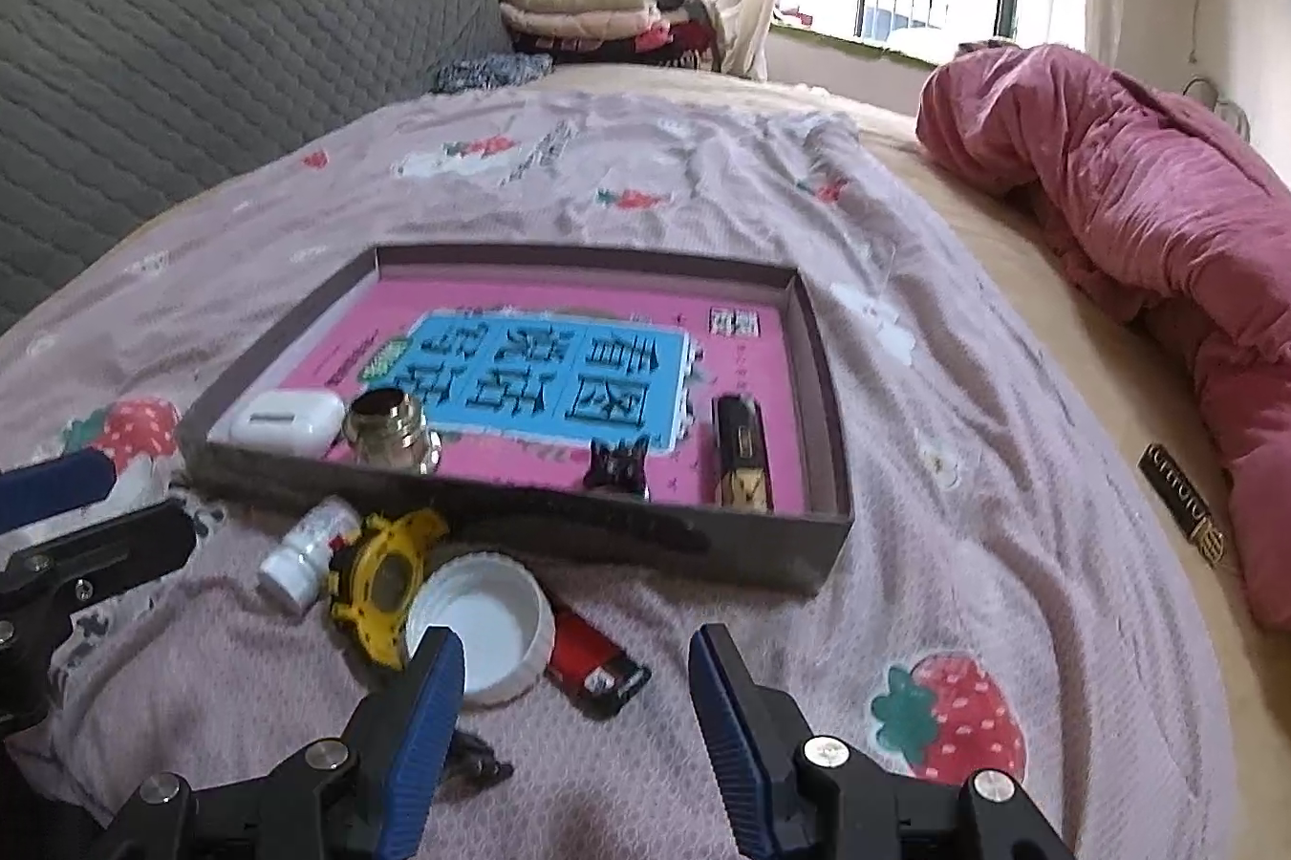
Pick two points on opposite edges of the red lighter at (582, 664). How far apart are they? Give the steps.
Real size ≈ 2.4 cm
Endpoints: (563, 690), (606, 636)
Apparent size = √((606 − 563)² + (690 − 636)²) = 69 px
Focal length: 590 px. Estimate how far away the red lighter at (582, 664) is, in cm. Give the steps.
Depth = focal length × real size ÷ apparent size = 590 × 2.4 ÷ 69 = 20.5 cm
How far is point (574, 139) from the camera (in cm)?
65.5
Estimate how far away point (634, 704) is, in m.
0.186
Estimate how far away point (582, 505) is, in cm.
20.1
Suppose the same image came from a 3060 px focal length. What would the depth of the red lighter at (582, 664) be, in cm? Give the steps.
Depth = focal length × real size ÷ apparent size = 3060 × 2.4 ÷ 69 = 106.4 cm
